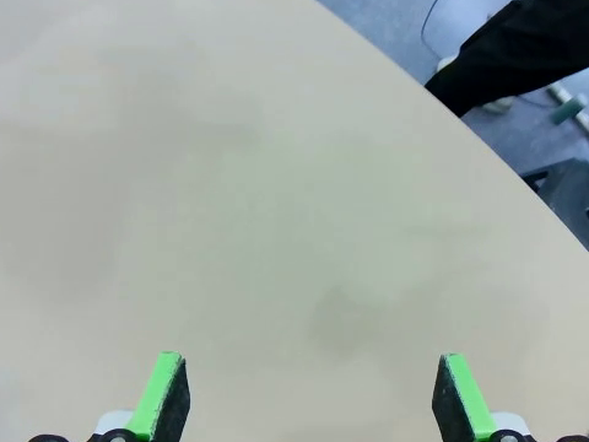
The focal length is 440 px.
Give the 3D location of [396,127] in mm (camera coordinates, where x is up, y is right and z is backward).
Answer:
(94, 101, -427)

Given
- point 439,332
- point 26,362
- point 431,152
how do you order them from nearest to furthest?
point 26,362
point 439,332
point 431,152

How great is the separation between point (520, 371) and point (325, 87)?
1.136 feet

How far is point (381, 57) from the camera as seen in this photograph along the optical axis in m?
0.45

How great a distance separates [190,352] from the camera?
13.75 inches

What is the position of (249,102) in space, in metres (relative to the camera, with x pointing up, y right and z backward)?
(0.111, -0.043, -0.408)

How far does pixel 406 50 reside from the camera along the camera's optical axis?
5.010 ft

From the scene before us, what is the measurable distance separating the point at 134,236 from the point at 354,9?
57.86 inches

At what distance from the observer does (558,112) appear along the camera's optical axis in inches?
59.90

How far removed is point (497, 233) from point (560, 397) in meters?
0.19

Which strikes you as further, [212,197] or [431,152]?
[431,152]

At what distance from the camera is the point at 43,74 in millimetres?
382

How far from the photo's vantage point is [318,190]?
0.40 m

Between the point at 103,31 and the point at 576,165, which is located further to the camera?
the point at 576,165

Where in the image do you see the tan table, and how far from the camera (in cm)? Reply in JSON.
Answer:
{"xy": [168, 173], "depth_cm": 38.0}

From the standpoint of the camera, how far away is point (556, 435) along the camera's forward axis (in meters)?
0.38

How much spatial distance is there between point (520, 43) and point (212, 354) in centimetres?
95.5

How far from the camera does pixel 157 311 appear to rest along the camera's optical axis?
1.157ft
